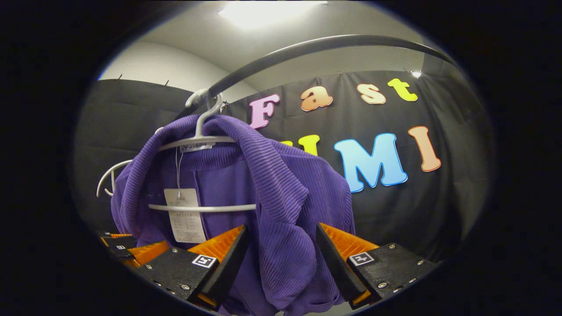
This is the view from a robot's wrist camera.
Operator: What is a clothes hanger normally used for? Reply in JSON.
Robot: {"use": "hanging up clothes"}
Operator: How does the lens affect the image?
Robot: Fisheye distortion with dark edges
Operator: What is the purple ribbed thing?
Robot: A jacket or shirt
Operator: Is the purple ribbed jacket located at <281, 197> more in the foreground than the paper tag located at <184, 215>? Format: JSON
Robot: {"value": true}
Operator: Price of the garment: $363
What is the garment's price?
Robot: $363
Operator: the surface at <207, 80> further than 100 centimetres from cam
Format: JSON
Robot: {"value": true}
